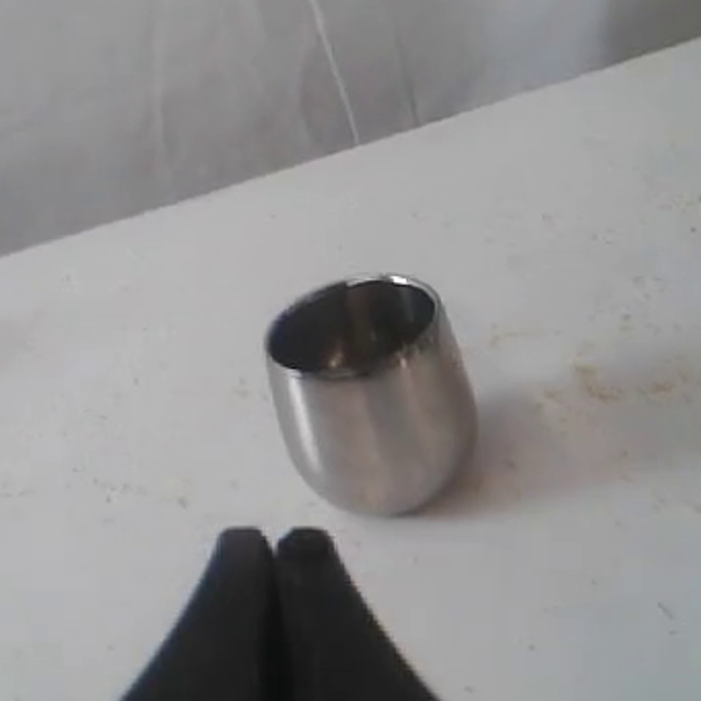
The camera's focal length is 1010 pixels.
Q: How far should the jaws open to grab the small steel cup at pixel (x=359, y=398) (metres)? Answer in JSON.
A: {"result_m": 0.068}
